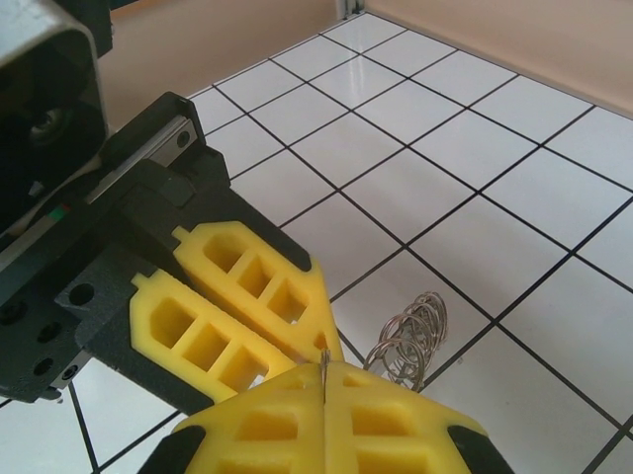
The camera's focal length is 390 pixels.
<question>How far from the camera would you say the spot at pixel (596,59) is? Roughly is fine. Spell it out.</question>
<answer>forty-five centimetres</answer>
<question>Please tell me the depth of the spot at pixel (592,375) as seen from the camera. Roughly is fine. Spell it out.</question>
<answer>twenty-seven centimetres</answer>
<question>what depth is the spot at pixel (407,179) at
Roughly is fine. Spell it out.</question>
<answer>forty-one centimetres</answer>
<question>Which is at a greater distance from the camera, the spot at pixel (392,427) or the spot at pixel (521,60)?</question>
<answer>the spot at pixel (521,60)</answer>
